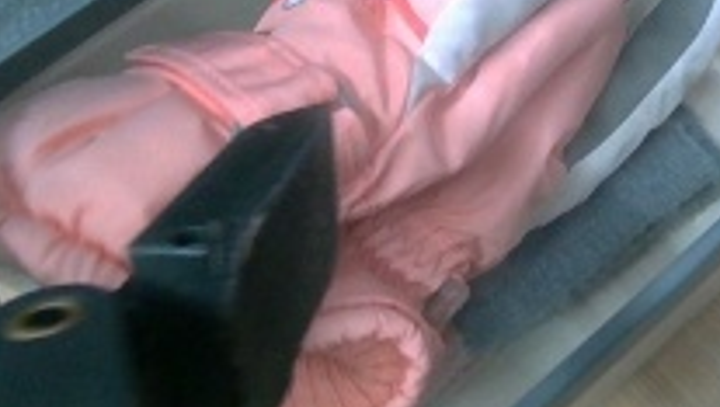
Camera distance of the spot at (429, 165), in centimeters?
16.9 cm.

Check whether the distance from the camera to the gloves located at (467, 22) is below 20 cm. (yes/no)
Yes.

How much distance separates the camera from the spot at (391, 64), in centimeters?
16.8 cm.

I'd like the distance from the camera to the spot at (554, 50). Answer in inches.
7.3 in.

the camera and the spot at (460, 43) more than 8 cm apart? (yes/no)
Yes.

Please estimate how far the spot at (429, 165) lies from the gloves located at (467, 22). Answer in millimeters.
35 mm.

